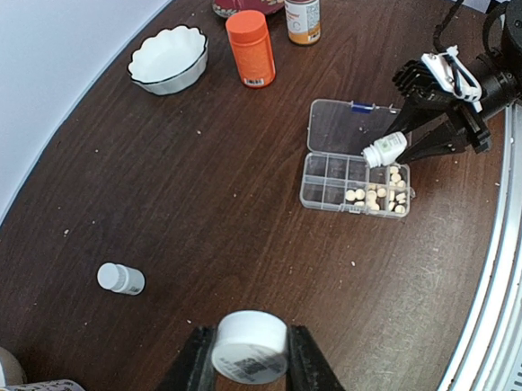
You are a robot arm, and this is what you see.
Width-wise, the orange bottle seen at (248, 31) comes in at 51 mm.
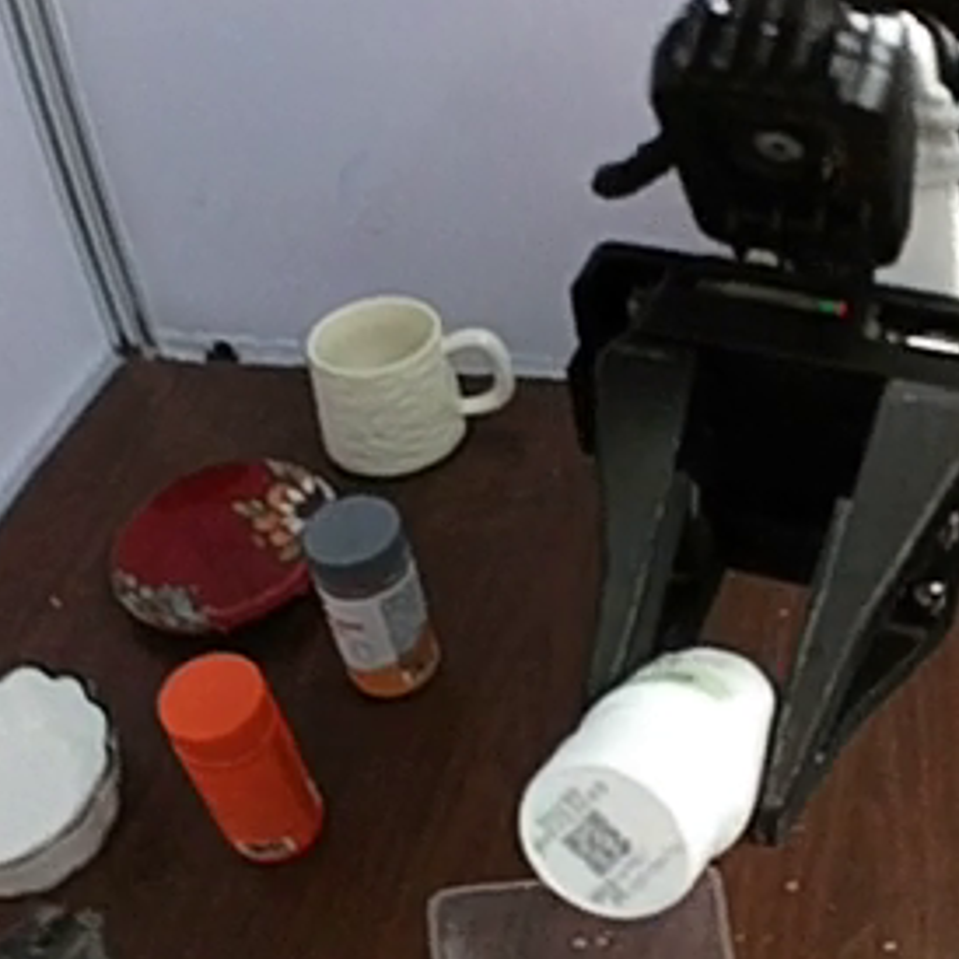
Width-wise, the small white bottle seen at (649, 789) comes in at 27 mm.
